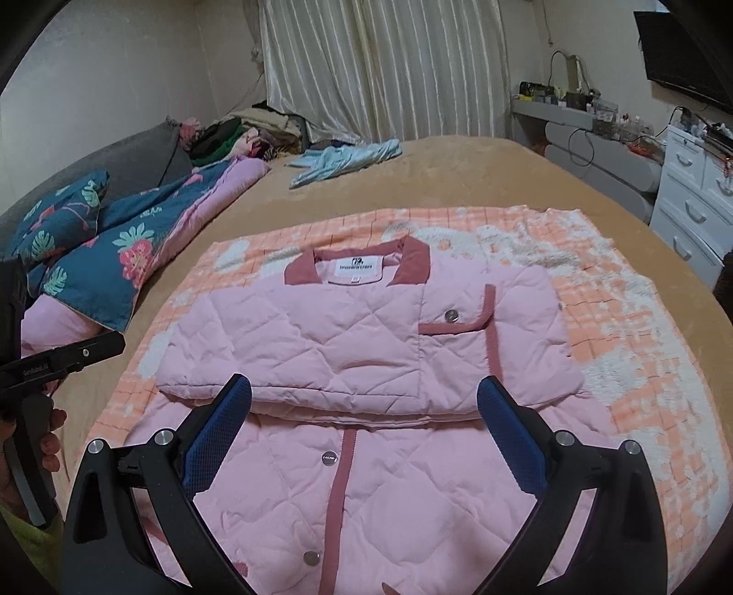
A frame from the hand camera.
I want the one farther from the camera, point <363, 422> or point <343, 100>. Point <343, 100>, I'd say.
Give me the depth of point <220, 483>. 20.2 centimeters or so.
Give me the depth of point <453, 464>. Roughly 20.1 centimeters.
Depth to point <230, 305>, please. Close to 36.1 centimeters.
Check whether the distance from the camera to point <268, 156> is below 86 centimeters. no
